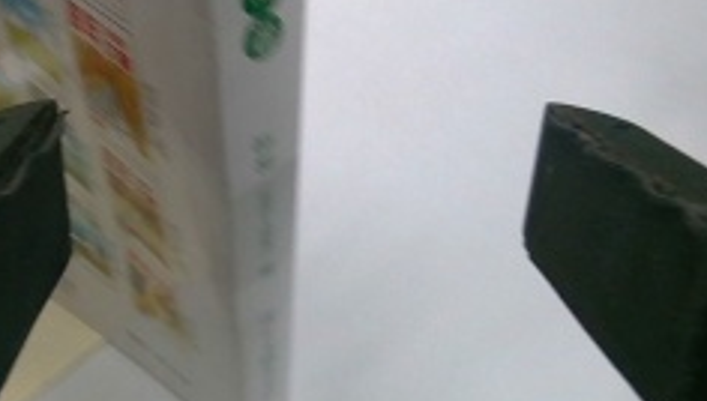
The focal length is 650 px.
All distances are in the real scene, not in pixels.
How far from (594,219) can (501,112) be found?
20.7cm

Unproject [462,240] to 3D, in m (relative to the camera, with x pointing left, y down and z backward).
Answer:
(-0.039, 0.014, -0.250)

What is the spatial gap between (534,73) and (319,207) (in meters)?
0.129

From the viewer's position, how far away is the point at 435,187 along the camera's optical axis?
26.5cm

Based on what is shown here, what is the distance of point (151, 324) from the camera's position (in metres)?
0.182

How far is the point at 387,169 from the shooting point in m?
0.268

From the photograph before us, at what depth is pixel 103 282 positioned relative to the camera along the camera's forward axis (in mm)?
189

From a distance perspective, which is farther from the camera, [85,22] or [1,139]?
[85,22]

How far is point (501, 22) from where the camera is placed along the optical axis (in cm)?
33.4

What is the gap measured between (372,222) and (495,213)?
0.156 ft

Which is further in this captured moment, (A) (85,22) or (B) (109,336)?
(B) (109,336)

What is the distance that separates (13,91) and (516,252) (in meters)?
0.180

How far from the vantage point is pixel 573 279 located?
10.0 cm

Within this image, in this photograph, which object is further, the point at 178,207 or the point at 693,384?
the point at 178,207

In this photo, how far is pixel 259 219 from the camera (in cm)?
12.9

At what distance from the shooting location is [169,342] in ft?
0.594

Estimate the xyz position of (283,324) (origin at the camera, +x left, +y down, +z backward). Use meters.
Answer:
(0.017, 0.030, -0.158)

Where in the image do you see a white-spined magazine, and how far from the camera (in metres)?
(223, 94), 0.107 metres
